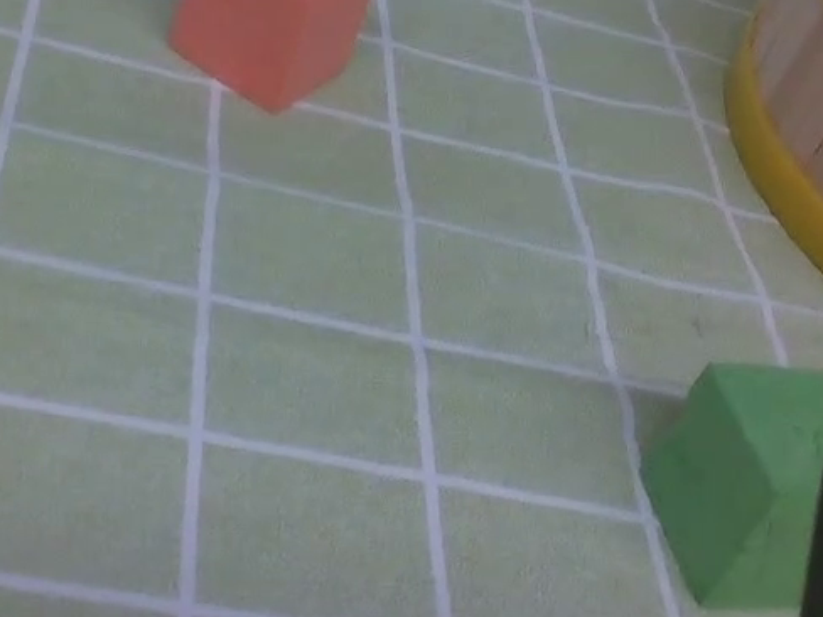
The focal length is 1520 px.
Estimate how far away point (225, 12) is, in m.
0.385
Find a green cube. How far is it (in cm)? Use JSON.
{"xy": [749, 494], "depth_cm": 29.6}
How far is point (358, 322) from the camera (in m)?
0.340
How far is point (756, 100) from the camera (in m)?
0.451
